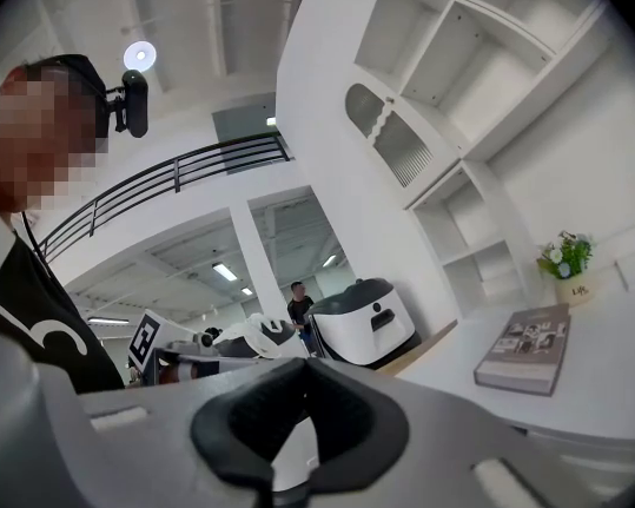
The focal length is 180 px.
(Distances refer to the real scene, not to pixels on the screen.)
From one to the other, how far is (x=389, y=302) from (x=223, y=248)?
2860 mm

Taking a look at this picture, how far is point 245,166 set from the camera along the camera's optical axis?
2331mm

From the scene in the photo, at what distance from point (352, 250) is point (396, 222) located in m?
0.674

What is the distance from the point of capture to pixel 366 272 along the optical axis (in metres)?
1.601

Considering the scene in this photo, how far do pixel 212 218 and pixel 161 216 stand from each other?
1.962ft

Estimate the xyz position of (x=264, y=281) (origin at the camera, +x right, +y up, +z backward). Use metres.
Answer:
(-0.501, -0.253, -1.617)

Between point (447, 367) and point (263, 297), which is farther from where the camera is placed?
point (263, 297)

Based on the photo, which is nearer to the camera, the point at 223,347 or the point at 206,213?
the point at 223,347

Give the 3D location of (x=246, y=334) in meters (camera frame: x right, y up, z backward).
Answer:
(-0.318, -0.360, -0.715)

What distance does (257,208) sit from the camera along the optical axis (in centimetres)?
206.7

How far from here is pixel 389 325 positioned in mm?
919

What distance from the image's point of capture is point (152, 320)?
0.153 metres

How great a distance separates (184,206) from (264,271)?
120.4 cm

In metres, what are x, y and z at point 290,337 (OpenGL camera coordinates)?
(-0.136, -0.427, -0.840)

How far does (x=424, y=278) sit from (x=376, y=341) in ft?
1.581

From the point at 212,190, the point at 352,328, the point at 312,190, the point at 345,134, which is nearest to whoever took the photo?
the point at 352,328

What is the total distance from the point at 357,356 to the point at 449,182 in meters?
0.881

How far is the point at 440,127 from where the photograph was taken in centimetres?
48.3

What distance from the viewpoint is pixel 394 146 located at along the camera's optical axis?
0.657 m

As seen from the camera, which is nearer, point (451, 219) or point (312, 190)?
point (451, 219)

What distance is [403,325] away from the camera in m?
0.935

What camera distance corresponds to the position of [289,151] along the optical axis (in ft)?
8.145

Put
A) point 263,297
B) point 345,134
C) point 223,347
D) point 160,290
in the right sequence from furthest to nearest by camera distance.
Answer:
1. point 160,290
2. point 263,297
3. point 345,134
4. point 223,347
